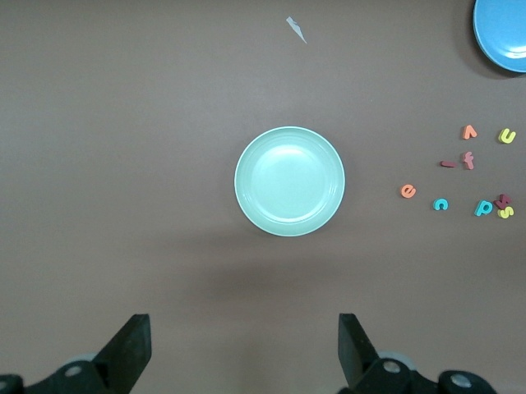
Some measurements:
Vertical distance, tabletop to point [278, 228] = 1.7 centimetres
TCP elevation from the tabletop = 43.8 centimetres
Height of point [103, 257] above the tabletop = 0.0 centimetres
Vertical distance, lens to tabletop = 59.2 centimetres
